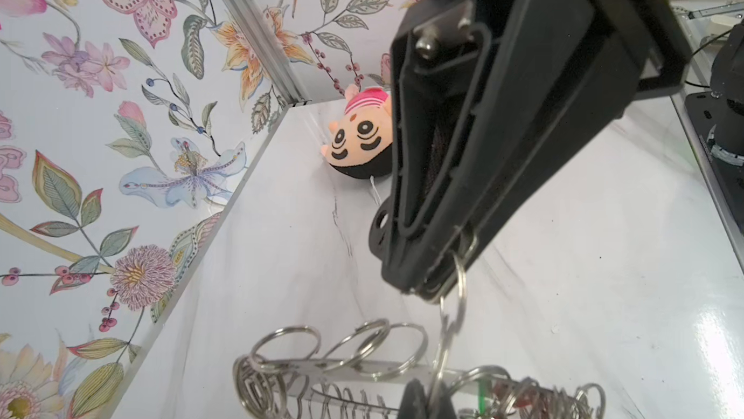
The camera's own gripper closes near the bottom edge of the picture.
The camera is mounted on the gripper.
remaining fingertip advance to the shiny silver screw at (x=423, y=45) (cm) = 6.0
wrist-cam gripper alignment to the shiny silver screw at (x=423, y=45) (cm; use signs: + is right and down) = [0.1, -7.7]
